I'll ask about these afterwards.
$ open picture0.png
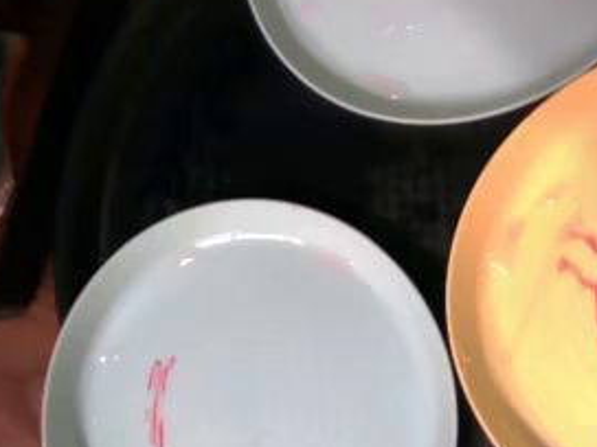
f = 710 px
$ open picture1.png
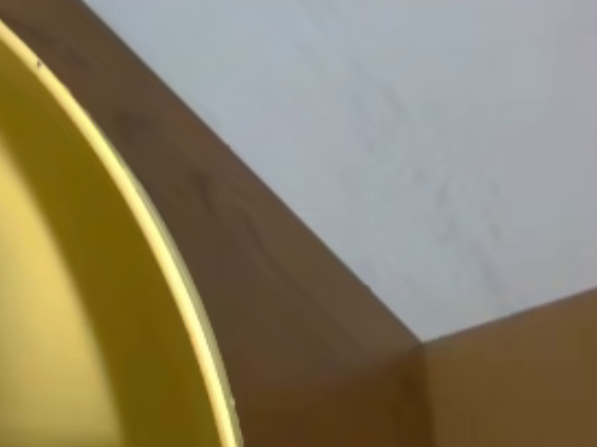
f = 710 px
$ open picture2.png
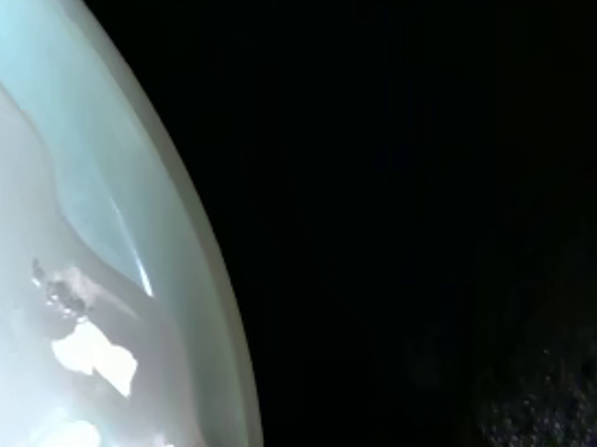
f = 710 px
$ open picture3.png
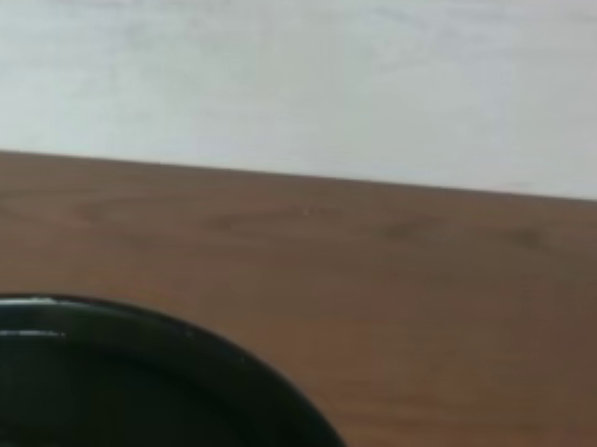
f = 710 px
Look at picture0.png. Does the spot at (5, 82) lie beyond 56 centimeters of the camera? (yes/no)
No
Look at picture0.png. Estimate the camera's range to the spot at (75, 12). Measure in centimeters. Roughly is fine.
35 centimeters
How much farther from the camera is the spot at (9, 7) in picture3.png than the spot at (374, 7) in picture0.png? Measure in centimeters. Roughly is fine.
25 centimeters
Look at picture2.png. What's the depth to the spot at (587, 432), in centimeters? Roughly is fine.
10 centimeters
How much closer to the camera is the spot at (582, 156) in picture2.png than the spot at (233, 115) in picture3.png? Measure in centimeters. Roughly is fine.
51 centimeters
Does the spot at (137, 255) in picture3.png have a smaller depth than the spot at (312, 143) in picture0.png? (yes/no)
No
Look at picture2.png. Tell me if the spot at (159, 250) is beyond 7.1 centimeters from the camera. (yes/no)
Yes
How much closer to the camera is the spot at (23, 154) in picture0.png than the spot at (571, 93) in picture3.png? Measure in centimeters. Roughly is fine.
24 centimeters
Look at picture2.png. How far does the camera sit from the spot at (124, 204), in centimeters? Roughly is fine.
10 centimeters
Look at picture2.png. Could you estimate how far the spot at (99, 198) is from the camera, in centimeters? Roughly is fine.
10 centimeters
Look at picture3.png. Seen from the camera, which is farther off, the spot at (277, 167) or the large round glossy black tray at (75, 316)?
The spot at (277, 167)
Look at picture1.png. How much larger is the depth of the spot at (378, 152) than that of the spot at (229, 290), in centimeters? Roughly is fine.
13 centimeters
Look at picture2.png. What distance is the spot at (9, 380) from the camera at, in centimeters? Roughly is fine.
10 centimeters
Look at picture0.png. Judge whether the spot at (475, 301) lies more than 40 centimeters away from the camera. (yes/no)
No
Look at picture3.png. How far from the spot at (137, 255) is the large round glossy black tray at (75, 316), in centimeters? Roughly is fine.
11 centimeters
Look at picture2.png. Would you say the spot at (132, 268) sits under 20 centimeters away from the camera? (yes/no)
Yes
